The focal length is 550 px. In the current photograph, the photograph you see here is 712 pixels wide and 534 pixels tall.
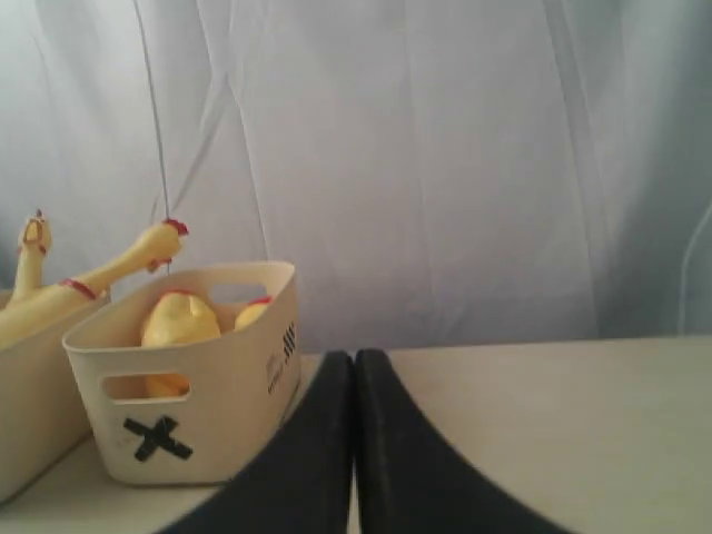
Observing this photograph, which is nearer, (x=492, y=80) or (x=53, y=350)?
(x=53, y=350)

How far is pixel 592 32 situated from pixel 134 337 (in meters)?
0.65

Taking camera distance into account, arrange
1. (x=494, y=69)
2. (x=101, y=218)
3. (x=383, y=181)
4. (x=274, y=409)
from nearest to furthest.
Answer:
1. (x=274, y=409)
2. (x=494, y=69)
3. (x=383, y=181)
4. (x=101, y=218)

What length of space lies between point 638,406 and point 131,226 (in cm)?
72.0

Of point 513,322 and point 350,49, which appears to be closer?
point 350,49

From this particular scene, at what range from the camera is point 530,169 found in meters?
0.75

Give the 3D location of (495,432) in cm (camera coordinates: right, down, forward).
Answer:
(13.2, 17.7, 51.6)

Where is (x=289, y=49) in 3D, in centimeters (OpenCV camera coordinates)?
(-8.7, -26.1, 74.1)

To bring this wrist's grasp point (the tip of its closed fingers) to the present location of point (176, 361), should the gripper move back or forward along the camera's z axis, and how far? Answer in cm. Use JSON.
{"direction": "forward", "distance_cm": 32.2}

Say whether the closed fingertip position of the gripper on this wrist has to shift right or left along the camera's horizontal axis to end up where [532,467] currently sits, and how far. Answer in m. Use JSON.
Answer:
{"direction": "right", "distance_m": 0.150}

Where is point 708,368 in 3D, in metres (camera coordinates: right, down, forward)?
(0.371, 0.132, 0.581)

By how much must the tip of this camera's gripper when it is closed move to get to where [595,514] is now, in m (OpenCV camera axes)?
(0.177, 0.166, 0.284)

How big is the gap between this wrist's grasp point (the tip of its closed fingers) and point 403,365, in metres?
0.57

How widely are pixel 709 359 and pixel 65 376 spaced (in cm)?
65.5

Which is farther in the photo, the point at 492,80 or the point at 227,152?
the point at 227,152

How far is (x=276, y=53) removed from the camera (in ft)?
2.44

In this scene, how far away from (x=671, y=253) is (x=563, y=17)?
13.68 inches

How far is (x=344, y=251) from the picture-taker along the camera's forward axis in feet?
2.68

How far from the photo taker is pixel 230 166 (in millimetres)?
801

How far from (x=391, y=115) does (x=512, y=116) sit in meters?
0.16

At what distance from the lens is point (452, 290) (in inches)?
31.92

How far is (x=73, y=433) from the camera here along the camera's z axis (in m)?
0.54

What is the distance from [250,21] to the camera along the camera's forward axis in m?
0.74

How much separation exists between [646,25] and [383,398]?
747mm

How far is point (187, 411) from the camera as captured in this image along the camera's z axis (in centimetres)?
46.0

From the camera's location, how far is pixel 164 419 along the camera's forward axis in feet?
1.53

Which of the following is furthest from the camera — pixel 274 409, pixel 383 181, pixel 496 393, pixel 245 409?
pixel 383 181
